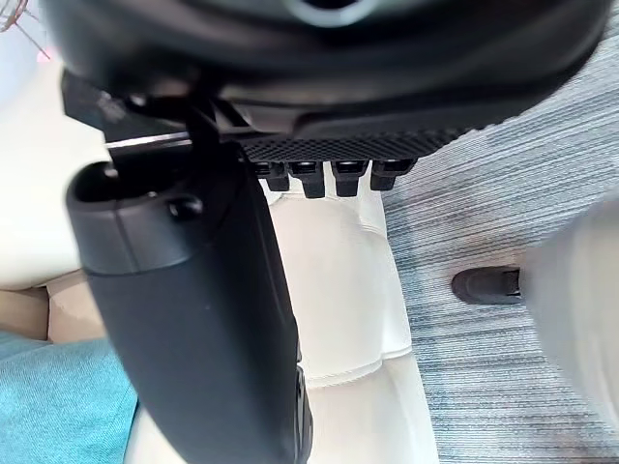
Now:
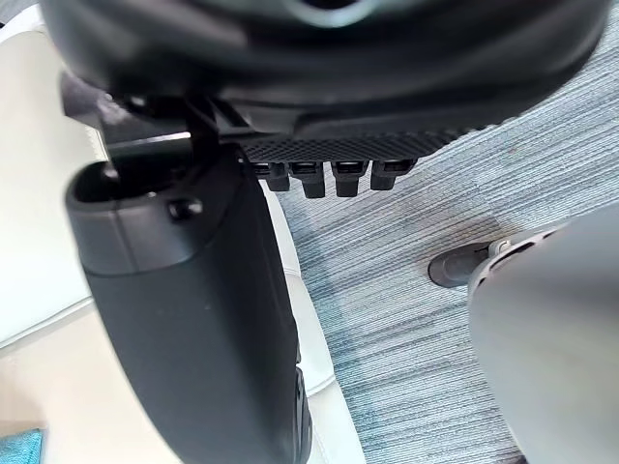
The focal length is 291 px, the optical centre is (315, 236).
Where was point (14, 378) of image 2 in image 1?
hidden
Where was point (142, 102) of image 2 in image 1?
on the gripper
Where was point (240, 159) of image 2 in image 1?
on the gripper
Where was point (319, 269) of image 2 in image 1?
[406, 241]
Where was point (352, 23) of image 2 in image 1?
on the gripper
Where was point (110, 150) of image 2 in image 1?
on the gripper
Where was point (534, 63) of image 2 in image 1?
on the gripper
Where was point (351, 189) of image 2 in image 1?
on the gripper
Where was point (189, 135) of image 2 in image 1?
on the gripper
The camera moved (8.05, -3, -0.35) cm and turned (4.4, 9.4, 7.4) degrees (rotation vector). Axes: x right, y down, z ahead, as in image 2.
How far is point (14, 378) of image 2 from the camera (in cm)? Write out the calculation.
In image 1: hidden, so can't triangulate
Depth by eye ≈ 33.0 cm
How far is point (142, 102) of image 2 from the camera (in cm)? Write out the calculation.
In image 1: it moves with the camera, so can't triangulate
Depth by eye ≈ 4.7 cm
